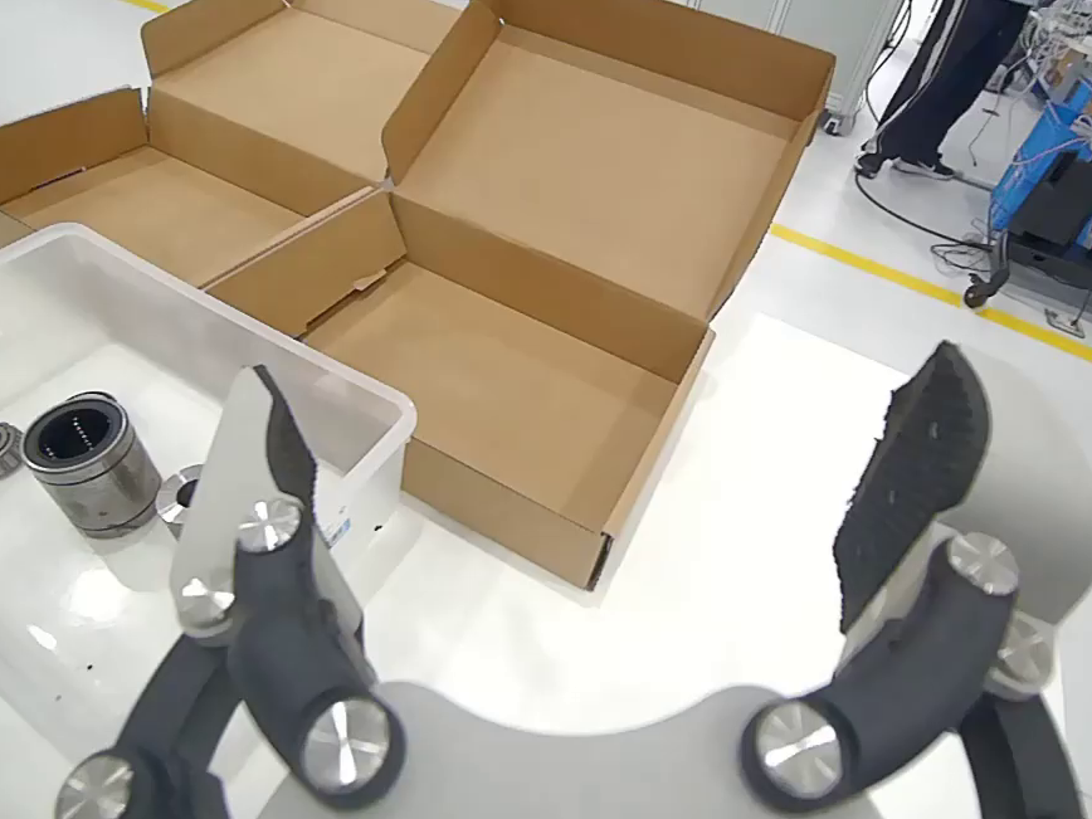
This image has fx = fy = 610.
length (the large black-lined bearing at column 86, row 454): 8.1 cm
